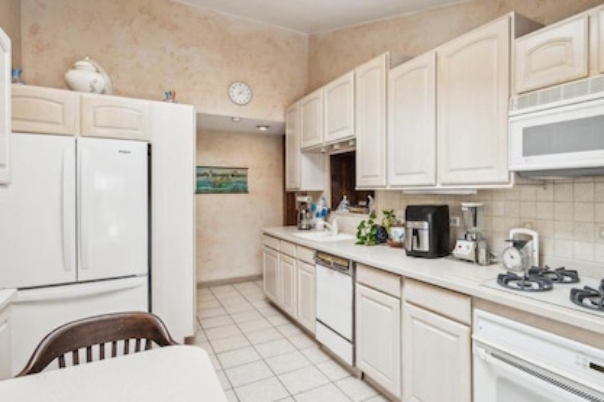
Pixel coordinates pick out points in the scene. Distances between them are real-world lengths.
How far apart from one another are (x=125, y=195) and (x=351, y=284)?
1.90m

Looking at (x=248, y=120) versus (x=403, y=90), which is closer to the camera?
(x=403, y=90)

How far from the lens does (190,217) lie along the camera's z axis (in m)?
3.40

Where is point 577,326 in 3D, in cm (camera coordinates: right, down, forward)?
(103, 47, 124)

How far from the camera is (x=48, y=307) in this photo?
9.83ft

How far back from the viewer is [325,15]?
12.2ft

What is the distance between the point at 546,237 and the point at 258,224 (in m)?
3.96

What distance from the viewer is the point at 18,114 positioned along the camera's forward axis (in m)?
2.94

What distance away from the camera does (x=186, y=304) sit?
11.1 ft

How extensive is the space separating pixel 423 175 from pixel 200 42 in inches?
116

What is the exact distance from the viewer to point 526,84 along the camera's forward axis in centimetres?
173

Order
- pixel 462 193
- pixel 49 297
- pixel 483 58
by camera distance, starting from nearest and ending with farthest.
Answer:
pixel 483 58, pixel 462 193, pixel 49 297

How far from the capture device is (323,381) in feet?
8.88

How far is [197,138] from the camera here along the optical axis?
16.5ft

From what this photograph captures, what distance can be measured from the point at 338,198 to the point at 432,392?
97.6 inches

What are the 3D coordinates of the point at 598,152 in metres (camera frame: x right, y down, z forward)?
(1.30, -0.21, 1.42)

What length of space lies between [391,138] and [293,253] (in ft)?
4.91

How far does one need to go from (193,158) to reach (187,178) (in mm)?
184

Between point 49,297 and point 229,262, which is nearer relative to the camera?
point 49,297

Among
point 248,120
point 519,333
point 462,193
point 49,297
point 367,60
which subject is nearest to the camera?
point 519,333

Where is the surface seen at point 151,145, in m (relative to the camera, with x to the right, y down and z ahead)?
(-1.20, -0.47, 3.31)

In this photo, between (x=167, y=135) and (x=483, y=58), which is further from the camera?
(x=167, y=135)

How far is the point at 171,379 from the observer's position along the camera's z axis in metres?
1.27
